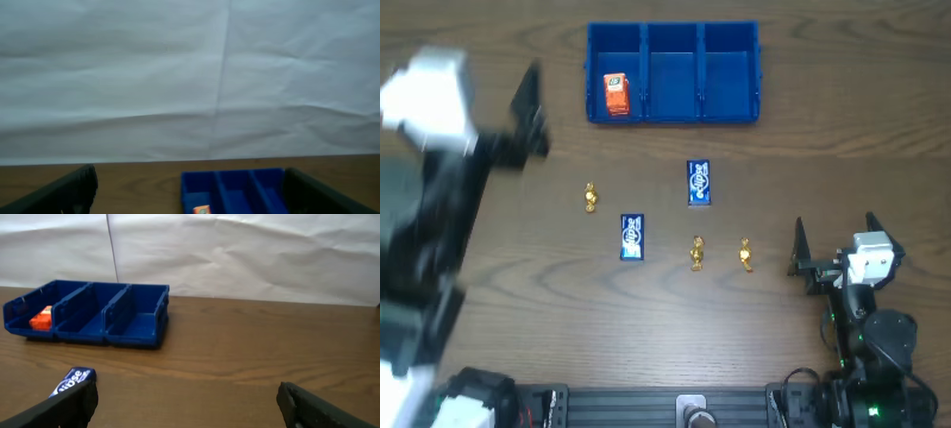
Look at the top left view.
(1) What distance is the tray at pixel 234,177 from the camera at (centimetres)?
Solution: The camera's distance to the tray at pixel 234,177 comes out to 55.1 cm.
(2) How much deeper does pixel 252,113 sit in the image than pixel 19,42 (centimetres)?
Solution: Taking pixel 19,42 as the reference, pixel 252,113 is farther away by 14.3 cm.
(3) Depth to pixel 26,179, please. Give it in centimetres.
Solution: Pixel 26,179 appears at a camera distance of 56.0 cm.
